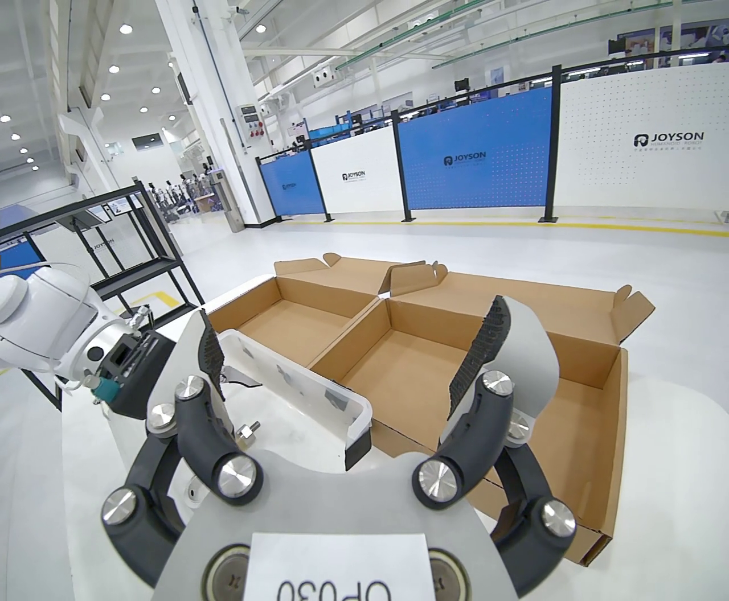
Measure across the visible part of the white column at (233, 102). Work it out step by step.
Real size: about 87.2 cm
Edge pixels: (195, 115), (255, 96)
Size in pixels = sqrt((255 - 195)^2 + (115 - 96)^2) = 63 px
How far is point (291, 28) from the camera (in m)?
4.81
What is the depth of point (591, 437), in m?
0.27
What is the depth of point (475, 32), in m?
4.02
